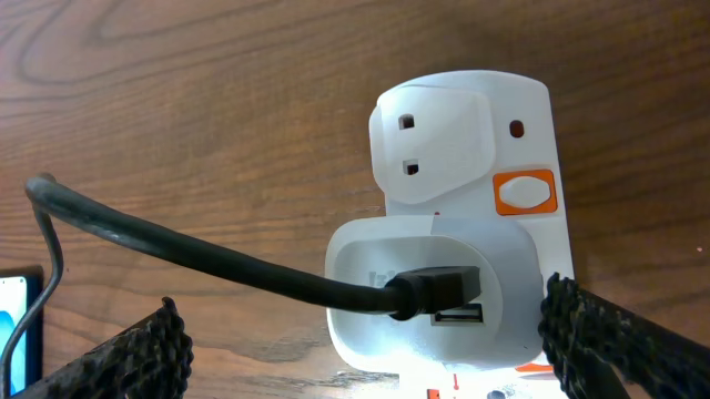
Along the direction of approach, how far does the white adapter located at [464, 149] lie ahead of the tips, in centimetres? Approx. 5.8 centimetres.
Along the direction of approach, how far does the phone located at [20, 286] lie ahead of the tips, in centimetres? Approx. 15.2 centimetres.
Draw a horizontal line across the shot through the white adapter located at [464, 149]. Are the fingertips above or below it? Below.
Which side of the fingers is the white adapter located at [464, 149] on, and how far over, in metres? Right 0.042 metres.
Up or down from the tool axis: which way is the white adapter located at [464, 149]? Up.
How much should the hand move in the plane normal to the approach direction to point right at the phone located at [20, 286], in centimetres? Left 26.0 centimetres; down 10.8 centimetres.
